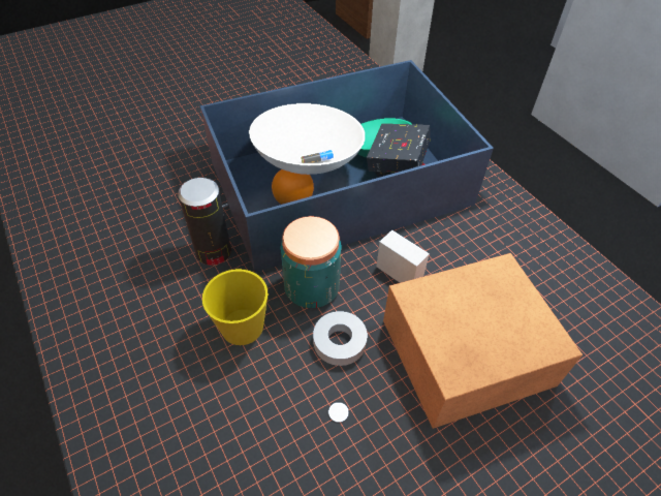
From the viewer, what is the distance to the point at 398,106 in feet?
3.221

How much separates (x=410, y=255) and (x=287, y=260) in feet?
0.567

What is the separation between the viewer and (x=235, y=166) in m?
0.906

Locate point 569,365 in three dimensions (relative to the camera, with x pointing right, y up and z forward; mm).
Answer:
(279, -137, 603)

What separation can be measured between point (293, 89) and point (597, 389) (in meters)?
0.633

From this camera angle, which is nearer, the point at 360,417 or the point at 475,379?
the point at 475,379

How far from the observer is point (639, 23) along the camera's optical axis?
1.759 metres

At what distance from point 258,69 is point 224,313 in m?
0.623

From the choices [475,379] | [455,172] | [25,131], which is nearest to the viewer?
[475,379]

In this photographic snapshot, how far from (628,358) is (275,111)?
2.071 feet

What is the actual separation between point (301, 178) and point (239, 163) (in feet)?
0.545

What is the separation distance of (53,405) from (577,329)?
688mm

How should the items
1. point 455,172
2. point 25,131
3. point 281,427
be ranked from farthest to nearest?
point 25,131 > point 455,172 > point 281,427

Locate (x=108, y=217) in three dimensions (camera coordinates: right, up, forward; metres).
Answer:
(-0.356, 0.049, 0.830)

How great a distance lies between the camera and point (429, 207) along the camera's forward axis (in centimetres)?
81.2

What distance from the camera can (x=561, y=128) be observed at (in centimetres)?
221.7

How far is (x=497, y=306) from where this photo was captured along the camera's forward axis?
630 mm

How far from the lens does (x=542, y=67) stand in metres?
2.587

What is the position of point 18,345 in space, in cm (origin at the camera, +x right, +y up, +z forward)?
(-94.7, -29.6, 156.5)

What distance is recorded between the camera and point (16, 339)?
1.578 meters

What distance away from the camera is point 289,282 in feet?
2.268

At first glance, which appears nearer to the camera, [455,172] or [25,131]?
[455,172]

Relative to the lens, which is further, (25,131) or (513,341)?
(25,131)
